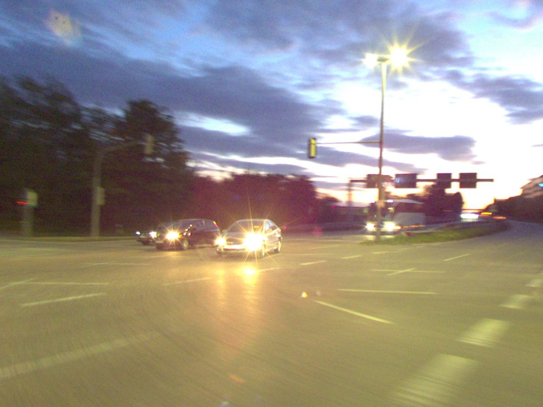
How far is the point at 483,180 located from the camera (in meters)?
60.4

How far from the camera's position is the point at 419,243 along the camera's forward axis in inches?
1129

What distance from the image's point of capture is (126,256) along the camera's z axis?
62.9 feet

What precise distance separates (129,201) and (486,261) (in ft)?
120

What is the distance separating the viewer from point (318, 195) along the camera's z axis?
64732 mm

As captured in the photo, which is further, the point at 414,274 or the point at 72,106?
the point at 72,106

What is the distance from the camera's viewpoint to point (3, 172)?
43.4 meters

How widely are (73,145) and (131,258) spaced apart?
31419 millimetres

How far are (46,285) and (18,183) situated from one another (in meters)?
43.2

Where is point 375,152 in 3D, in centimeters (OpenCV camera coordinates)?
(641, -302, 2780)

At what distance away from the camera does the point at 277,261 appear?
16746 mm

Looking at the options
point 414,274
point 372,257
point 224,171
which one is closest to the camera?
point 414,274

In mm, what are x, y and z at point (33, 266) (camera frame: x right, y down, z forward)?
(-7370, 1923, 15145)

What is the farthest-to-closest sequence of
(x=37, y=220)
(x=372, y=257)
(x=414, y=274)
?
(x=37, y=220) → (x=372, y=257) → (x=414, y=274)

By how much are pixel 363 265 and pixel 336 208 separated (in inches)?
2289

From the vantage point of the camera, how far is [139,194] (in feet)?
153

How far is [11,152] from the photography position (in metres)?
42.5

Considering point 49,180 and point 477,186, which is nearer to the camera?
point 49,180

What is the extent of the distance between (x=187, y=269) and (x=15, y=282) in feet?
14.5

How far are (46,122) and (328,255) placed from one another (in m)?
35.3

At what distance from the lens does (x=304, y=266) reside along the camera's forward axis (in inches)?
579

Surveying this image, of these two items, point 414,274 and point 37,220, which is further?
point 37,220

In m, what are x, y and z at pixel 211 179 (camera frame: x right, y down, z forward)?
(-8.25, -3.30, 65.48)
